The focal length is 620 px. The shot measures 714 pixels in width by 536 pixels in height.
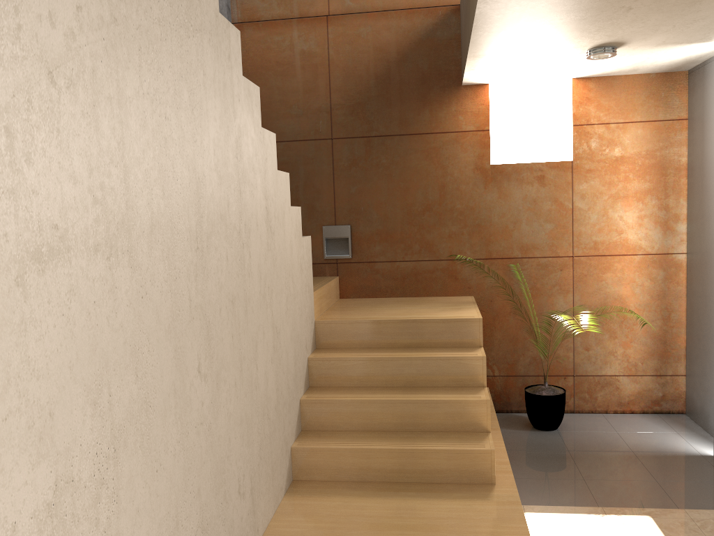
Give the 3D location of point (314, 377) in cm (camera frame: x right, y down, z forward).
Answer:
(-25, 65, 371)

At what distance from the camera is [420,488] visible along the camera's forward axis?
310cm

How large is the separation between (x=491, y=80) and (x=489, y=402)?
2.43m

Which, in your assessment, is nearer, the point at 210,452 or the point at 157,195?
the point at 157,195

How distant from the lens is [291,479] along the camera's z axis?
323 centimetres

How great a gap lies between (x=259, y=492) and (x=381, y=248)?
252 centimetres

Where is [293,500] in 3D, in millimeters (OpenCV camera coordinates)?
(-309, 1137, 3024)

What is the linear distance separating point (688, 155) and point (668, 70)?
623 millimetres

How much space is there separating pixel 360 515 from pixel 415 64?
328 cm

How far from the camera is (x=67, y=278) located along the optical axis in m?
1.34

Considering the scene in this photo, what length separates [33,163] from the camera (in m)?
1.24

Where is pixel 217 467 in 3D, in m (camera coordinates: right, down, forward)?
(-0.49, 0.71, 2.20)

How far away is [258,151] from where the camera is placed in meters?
2.80

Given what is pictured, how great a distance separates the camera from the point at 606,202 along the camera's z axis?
15.1 feet

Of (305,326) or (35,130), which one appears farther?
(305,326)

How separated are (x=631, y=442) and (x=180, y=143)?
3.60 m

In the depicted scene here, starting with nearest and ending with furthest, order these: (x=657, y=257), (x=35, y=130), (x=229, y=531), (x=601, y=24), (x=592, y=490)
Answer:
(x=35, y=130) < (x=229, y=531) < (x=601, y=24) < (x=592, y=490) < (x=657, y=257)

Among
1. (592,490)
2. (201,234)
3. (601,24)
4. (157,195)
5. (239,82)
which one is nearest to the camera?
(157,195)

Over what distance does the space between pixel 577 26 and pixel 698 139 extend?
165 centimetres

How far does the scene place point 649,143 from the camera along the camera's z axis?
452cm

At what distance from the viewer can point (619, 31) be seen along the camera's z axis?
11.0 ft

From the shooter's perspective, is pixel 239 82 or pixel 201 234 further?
pixel 239 82

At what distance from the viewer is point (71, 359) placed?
1347 millimetres
